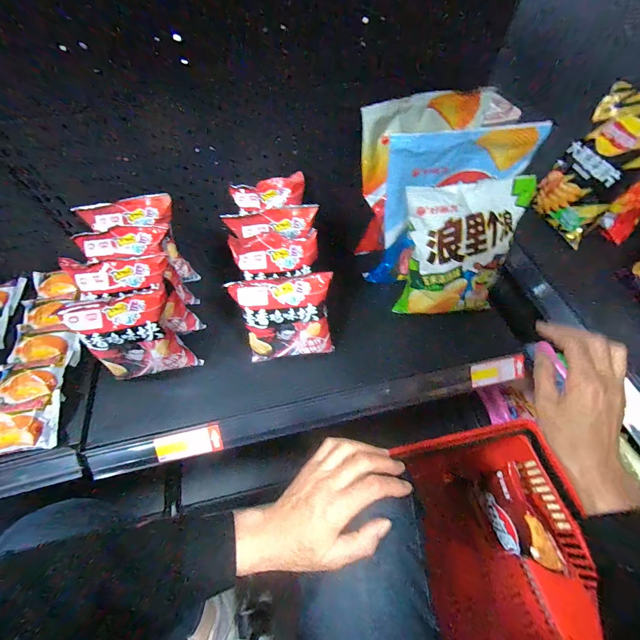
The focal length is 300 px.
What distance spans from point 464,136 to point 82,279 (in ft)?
1.73

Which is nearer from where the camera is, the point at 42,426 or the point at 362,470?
the point at 362,470

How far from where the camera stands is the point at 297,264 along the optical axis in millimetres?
416

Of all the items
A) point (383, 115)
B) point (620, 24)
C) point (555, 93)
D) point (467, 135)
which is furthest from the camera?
point (555, 93)

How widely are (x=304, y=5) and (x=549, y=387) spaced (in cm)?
67.8

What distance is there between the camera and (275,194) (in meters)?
0.49

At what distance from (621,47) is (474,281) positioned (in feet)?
2.21

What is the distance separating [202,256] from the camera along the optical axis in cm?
58.0

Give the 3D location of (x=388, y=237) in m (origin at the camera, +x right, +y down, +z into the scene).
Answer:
(0.105, -0.128, 0.461)

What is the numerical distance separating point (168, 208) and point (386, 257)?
35.8 centimetres

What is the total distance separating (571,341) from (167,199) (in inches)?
22.45

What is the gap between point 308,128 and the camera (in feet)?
2.06

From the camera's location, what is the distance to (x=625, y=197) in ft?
1.74

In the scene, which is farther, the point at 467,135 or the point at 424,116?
the point at 424,116

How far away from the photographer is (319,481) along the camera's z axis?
312mm

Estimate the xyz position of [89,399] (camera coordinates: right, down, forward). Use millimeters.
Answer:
(-342, 118, 445)

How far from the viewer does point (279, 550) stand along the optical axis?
291 millimetres

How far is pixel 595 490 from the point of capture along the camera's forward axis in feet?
0.91

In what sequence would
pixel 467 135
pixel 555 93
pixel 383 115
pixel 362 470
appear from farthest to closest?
1. pixel 555 93
2. pixel 383 115
3. pixel 467 135
4. pixel 362 470

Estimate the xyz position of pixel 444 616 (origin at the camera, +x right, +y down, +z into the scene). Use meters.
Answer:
(0.262, 0.622, 0.630)

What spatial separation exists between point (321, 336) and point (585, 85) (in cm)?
88.1

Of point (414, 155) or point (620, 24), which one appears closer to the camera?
point (414, 155)

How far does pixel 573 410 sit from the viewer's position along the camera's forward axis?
0.30 meters
